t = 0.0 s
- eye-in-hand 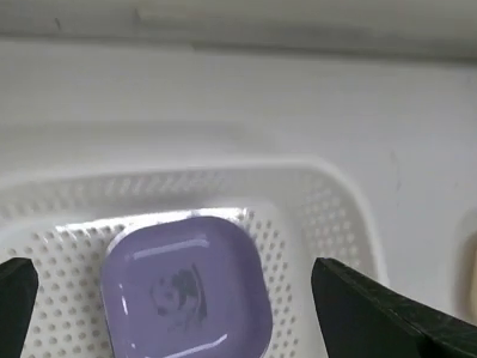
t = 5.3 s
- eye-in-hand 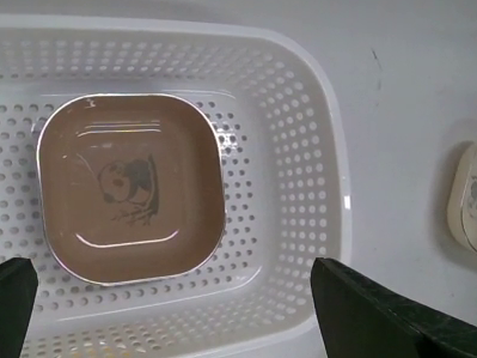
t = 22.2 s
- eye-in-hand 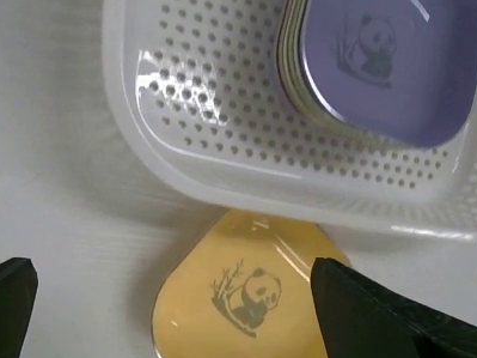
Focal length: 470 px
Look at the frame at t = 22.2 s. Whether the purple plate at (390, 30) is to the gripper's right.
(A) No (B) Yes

B

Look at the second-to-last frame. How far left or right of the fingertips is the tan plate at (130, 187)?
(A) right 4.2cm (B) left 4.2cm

B

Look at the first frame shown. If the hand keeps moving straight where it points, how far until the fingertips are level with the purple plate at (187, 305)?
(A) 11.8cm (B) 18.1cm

A

